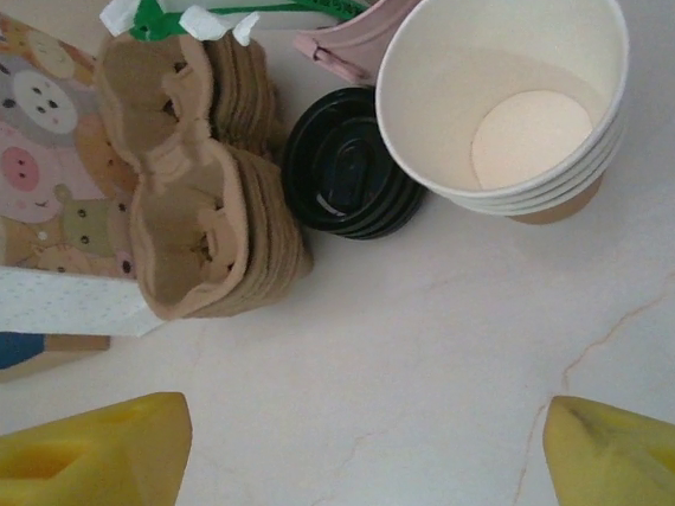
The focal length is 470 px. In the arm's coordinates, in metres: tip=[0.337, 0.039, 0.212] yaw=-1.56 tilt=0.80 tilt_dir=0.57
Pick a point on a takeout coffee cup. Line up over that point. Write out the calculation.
Takeout coffee cup: at (507, 97)
Spot straight below the gripper: (533, 365)
Offset right in the picture ≈ 0.005 m, after correcting for the viewing angle (in raw pixels, the point is left of the landing spot)
Offset up in the picture ≈ 0.139 m
Picture right, in the arm's axes = (cos(yaw), sin(yaw)) = (cos(-1.56), sin(-1.56)) = (0.011, -1.000)
Picture up, in the arm's axes = (-sin(yaw), cos(yaw)) = (1.000, 0.011)
Move = offset right × picture right + offset up × picture up = 0.005 × (0.011, -1.000) + 0.139 × (1.000, 0.011) = (0.139, -0.003) m
Goal = tip + move = (0.337, 0.039) + (0.139, -0.003) = (0.476, 0.036) m
Distance to move = √(0.139² + (-0.003)²) = 0.139 m
Lined up to begin with (within 0.02 m)? 0.139 ≥ 0.02, so no
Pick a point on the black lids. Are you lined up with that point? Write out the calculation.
Black lids: at (347, 167)
Spot straight below the gripper: (533, 365)
Offset right in the picture ≈ -0.105 m
Offset up in the picture ≈ 0.127 m
Picture right, in the arm's axes = (cos(yaw), sin(yaw)) = (cos(-1.56), sin(-1.56)) = (0.011, -1.000)
Picture up, in the arm's axes = (-sin(yaw), cos(yaw)) = (1.000, 0.011)
Move = offset right × picture right + offset up × picture up = -0.105 × (0.011, -1.000) + 0.127 × (1.000, 0.011) = (0.126, 0.106) m
Goal = tip + move = (0.337, 0.039) + (0.126, 0.106) = (0.463, 0.145) m
Distance to move = √(0.126² + 0.106²) = 0.165 m
Lined up (within 0.02 m)? 0.165 ≥ 0.02, so no
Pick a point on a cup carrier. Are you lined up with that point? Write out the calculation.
Cup carrier: at (200, 215)
Spot straight below the gripper: (533, 365)
Offset right in the picture ≈ -0.211 m
Offset up in the picture ≈ 0.101 m
Picture right, in the arm's axes = (cos(yaw), sin(yaw)) = (cos(-1.56), sin(-1.56)) = (0.011, -1.000)
Picture up, in the arm's axes = (-sin(yaw), cos(yaw)) = (1.000, 0.011)
Move = offset right × picture right + offset up × picture up = -0.211 × (0.011, -1.000) + 0.101 × (1.000, 0.011) = (0.099, 0.212) m
Goal = tip + move = (0.337, 0.039) + (0.099, 0.212) = (0.436, 0.251) m
Distance to move = √(0.099² + 0.212²) = 0.234 m
Lined up (within 0.02 m)? 0.234 ≥ 0.02, so no
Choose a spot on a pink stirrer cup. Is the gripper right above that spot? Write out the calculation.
Pink stirrer cup: at (377, 19)
Spot straight below the gripper: (533, 365)
Offset right in the picture ≈ -0.043 m
Offset up in the picture ≈ 0.165 m
Picture right, in the arm's axes = (cos(yaw), sin(yaw)) = (cos(-1.56), sin(-1.56)) = (0.011, -1.000)
Picture up, in the arm's axes = (-sin(yaw), cos(yaw)) = (1.000, 0.011)
Move = offset right × picture right + offset up × picture up = -0.043 × (0.011, -1.000) + 0.165 × (1.000, 0.011) = (0.165, 0.045) m
Goal = tip + move = (0.337, 0.039) + (0.165, 0.045) = (0.502, 0.084) m
Distance to move = √(0.165² + 0.045²) = 0.171 m
Lined up (within 0.02 m)? 0.171 ≥ 0.02, so no
